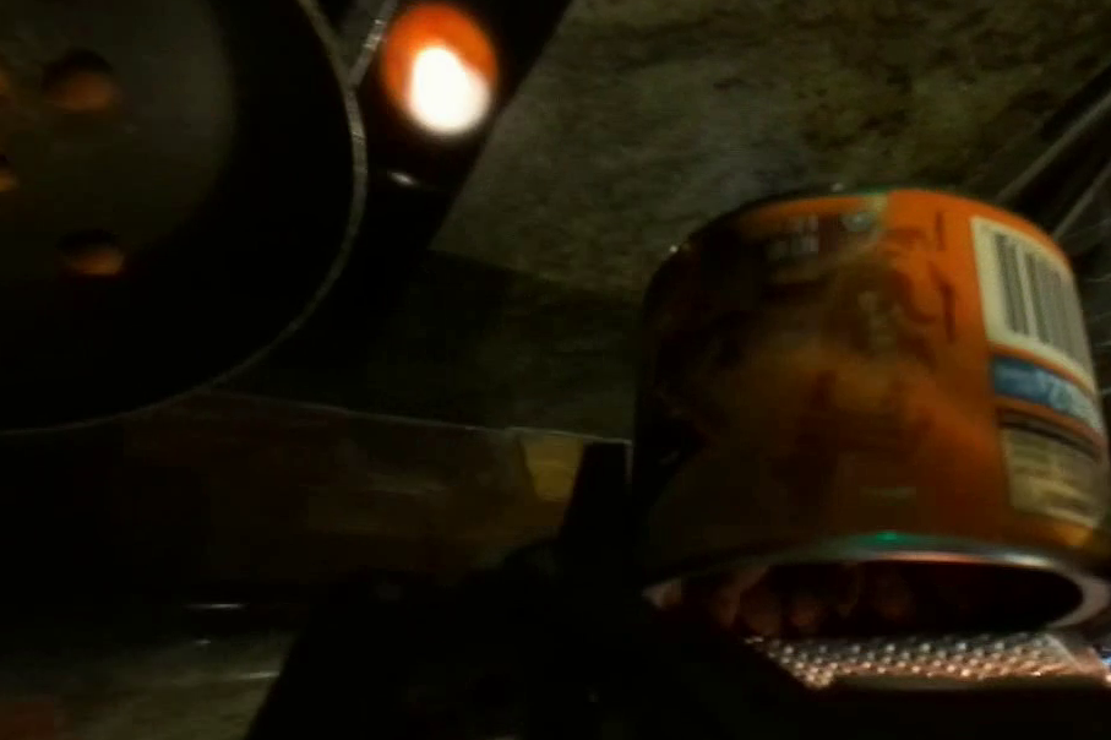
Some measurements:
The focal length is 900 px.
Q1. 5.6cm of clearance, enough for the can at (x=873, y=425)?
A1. no

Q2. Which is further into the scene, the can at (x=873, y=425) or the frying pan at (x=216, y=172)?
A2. the frying pan

